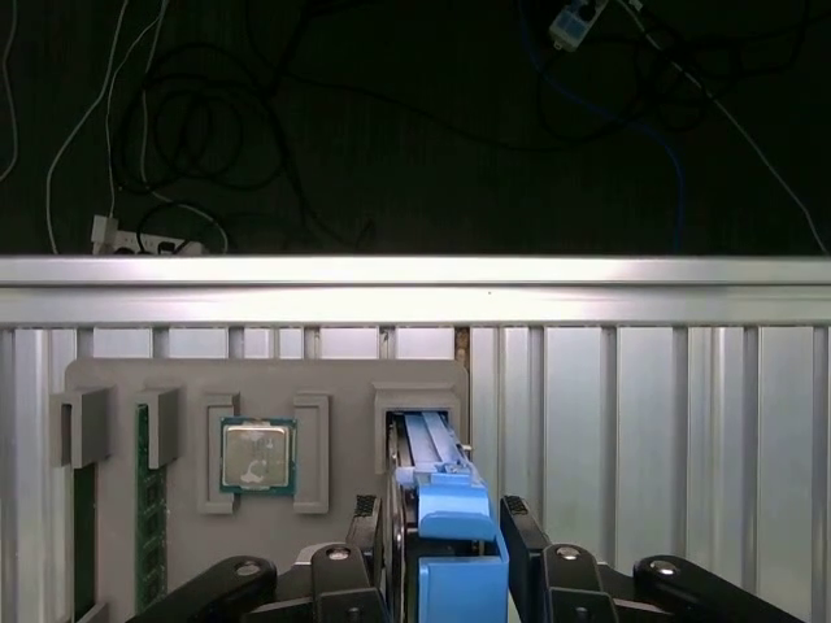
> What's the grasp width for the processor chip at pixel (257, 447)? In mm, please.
Maybe 34 millimetres.
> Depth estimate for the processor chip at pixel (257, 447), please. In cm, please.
It's 25.1 centimetres away.
